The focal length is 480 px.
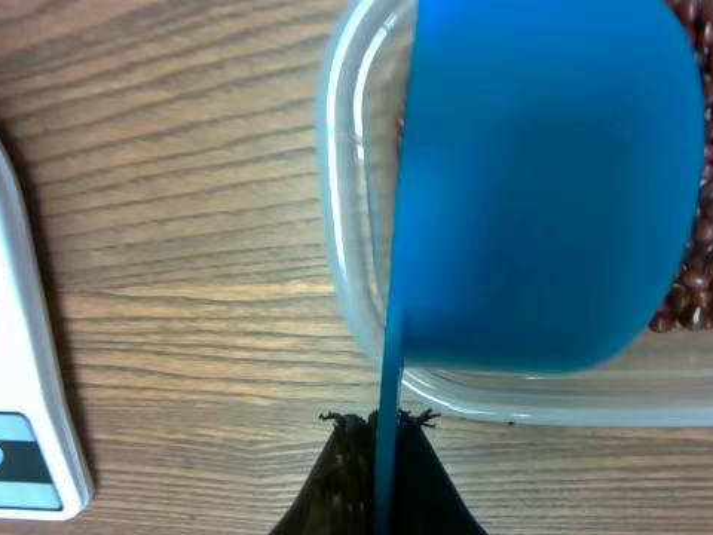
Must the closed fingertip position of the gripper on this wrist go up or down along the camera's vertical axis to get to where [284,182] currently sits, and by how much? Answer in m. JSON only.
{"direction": "up", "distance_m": 0.068}

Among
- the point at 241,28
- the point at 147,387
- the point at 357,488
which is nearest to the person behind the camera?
the point at 357,488

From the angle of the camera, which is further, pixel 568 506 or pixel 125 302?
pixel 125 302

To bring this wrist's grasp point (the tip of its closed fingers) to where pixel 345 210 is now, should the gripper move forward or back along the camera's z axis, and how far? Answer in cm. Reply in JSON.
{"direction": "forward", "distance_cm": 1.9}

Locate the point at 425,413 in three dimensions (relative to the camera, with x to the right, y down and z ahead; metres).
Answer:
(0.029, 0.061, 0.199)

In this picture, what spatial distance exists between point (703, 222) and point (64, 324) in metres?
0.261

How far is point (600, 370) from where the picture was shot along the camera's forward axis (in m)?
0.180

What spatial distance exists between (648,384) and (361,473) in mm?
158

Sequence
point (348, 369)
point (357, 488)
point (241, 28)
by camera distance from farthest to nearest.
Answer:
point (348, 369)
point (241, 28)
point (357, 488)

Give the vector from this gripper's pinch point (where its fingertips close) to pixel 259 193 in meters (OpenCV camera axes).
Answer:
(-0.045, -0.063, 0.099)

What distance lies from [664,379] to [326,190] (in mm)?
154

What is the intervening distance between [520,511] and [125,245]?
0.203m

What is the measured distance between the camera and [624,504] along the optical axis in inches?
7.53

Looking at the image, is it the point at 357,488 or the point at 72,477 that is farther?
the point at 72,477

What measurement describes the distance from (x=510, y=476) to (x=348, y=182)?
15.3 centimetres

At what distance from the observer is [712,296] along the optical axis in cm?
15.8

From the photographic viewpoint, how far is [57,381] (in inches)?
8.60

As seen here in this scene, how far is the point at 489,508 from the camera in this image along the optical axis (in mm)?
204

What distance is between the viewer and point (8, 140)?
0.689 ft

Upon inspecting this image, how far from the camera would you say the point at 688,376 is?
175 mm

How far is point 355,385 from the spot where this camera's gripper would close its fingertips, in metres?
0.110

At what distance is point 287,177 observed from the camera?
0.190 metres

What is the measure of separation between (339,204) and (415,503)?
7.0 cm

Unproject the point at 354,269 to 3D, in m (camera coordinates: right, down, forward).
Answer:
(0.000, 0.001, 0.116)

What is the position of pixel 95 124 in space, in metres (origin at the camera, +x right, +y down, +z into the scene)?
(-0.105, -0.058, 0.201)

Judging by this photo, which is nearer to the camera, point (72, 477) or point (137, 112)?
point (137, 112)

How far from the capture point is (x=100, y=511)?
0.247 meters
